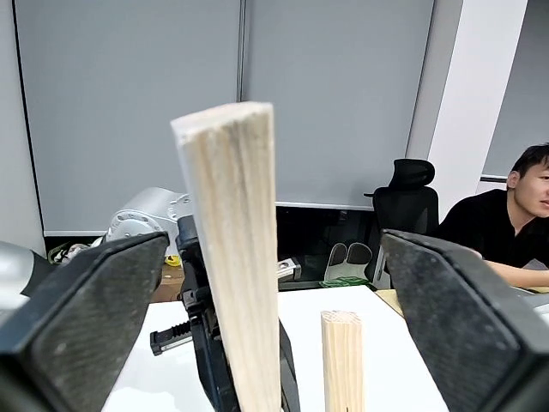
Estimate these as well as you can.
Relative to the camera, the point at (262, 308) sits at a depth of 7.0 cm.
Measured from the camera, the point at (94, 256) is 6.5 cm away.
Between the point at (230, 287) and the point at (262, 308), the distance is 1.2 cm.
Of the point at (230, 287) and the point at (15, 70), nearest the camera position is the point at (230, 287).
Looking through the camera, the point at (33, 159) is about 116.3 cm away.
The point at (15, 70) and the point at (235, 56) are 90.4 cm apart.
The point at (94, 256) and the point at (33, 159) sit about 153.9 cm from each other.
